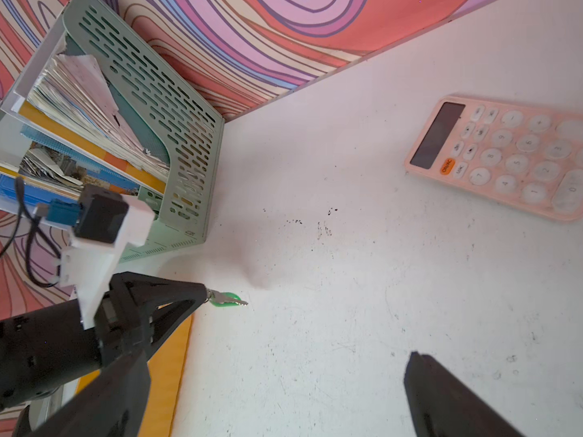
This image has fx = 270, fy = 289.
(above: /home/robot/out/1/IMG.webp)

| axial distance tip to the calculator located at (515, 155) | 7 inches |
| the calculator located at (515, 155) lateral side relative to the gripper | Right |
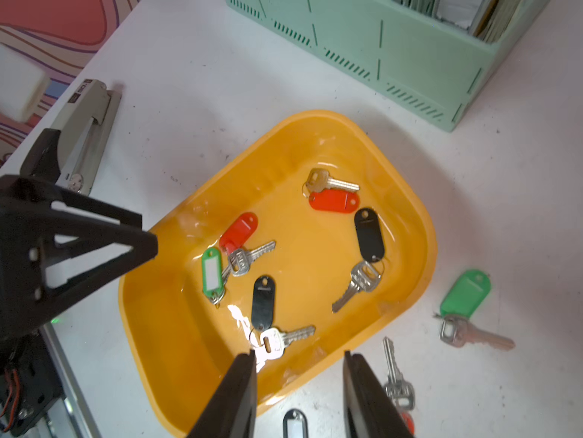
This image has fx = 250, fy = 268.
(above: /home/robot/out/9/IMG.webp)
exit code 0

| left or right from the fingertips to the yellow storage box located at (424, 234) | Right |
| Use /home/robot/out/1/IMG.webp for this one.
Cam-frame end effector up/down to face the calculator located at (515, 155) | Up |
